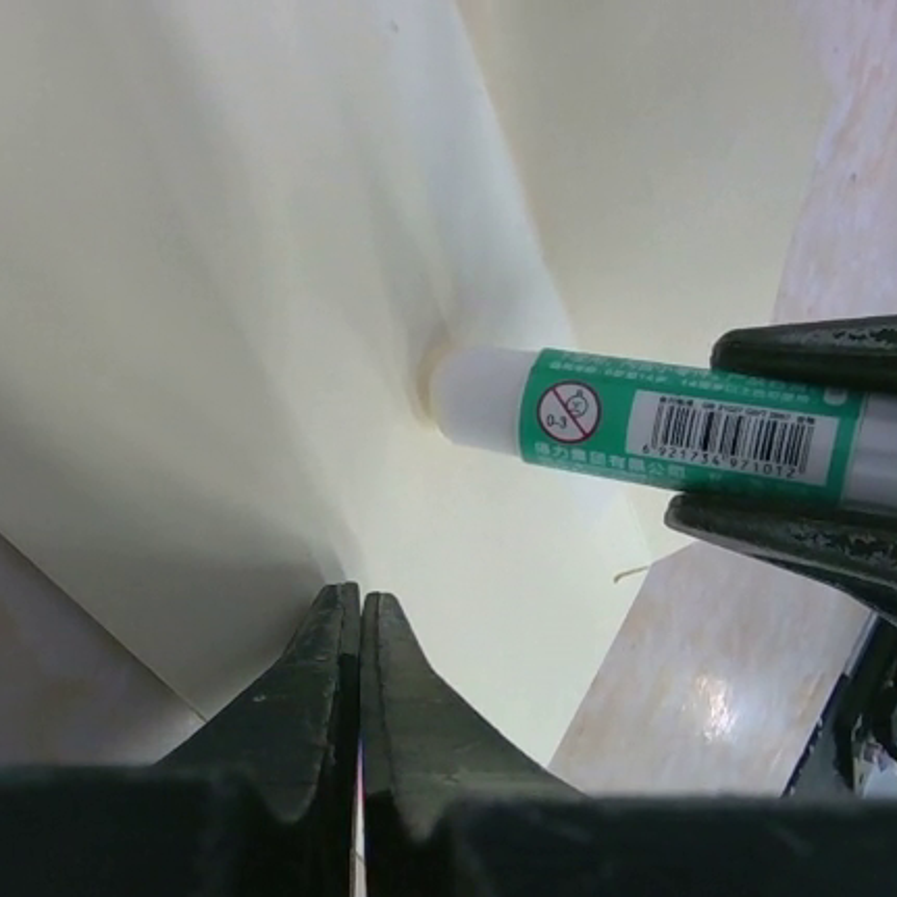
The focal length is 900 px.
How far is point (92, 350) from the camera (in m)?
0.112
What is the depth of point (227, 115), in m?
0.120
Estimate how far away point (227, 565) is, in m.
0.135
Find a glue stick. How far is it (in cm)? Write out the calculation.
Position in the image: (637, 421)
Opposite edges: (685, 491), (700, 369)
Apparent size = √((700 - 685)² + (491 - 369)²) = 123 px
Real size ≈ 1.8 cm
Depth = focal length · real size / apparent size = 900 · 1.8 / 123 = 13.2 cm
